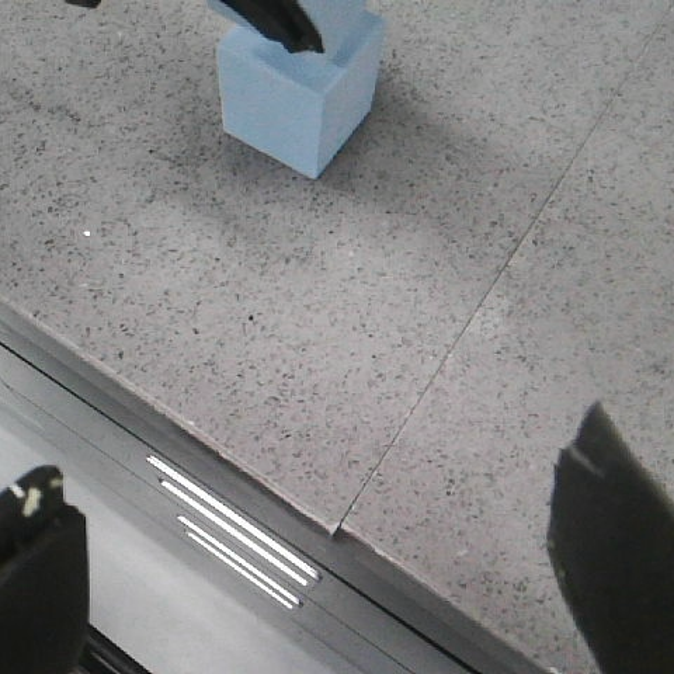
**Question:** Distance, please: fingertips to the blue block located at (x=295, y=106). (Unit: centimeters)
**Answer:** 24.5 centimeters.

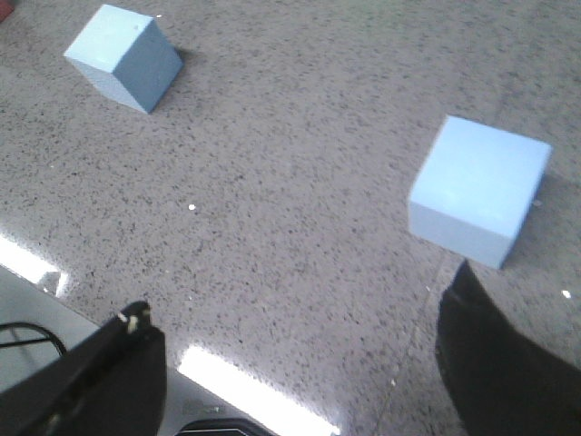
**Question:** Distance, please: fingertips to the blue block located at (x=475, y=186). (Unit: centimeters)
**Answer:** 17.6 centimeters.

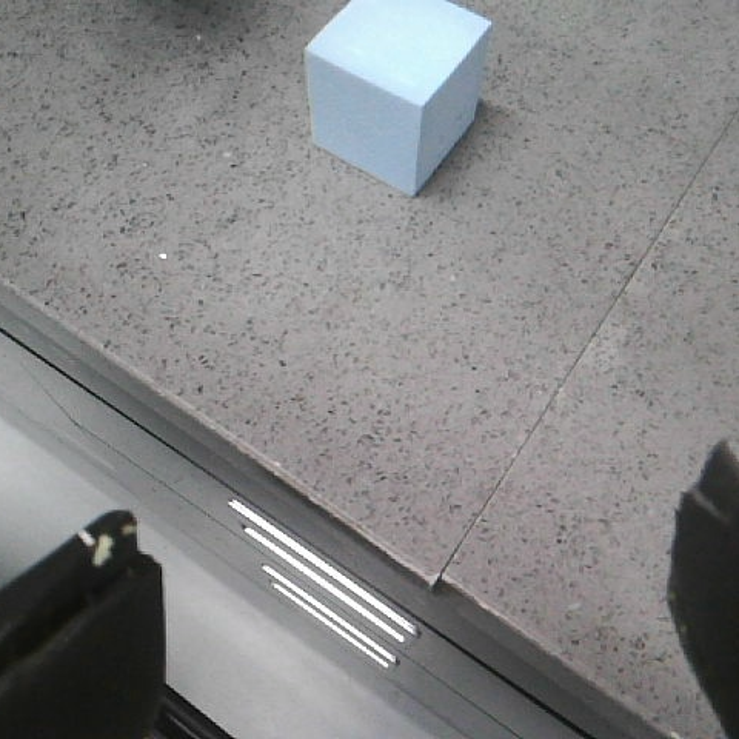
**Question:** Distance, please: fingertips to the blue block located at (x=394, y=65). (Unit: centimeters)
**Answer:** 25.0 centimeters.

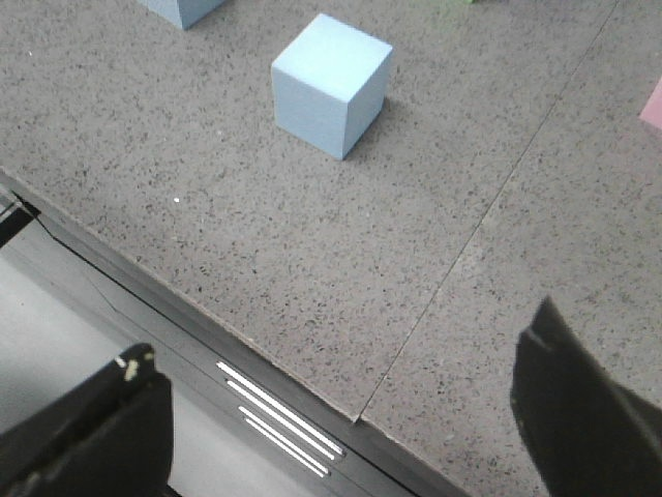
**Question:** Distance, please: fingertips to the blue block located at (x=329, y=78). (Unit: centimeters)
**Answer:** 24.6 centimeters.

